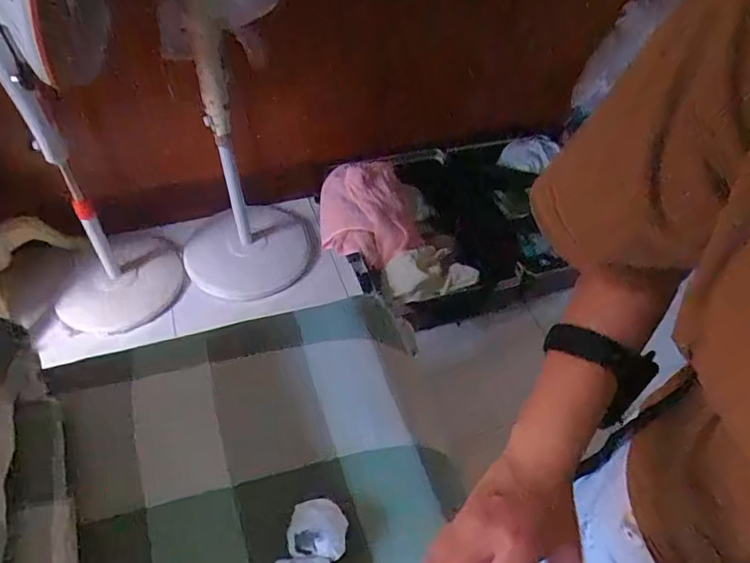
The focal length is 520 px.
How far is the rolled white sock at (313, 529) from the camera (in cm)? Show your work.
Edge pixels: (317, 498), (317, 557)
Real size ~ 7.8 cm
Size in the image = 557 - 498 = 59 px
Distance = focal length * real size / size in the image = 520 * 7.8 / 59 = 68.7 cm
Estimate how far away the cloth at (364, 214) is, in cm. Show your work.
Edge pixels: (376, 161), (376, 269)
Real size ~ 32.3 cm
Size in the image = 269 - 161 = 108 px
Distance = focal length * real size / size in the image = 520 * 32.3 / 108 = 155.5 cm
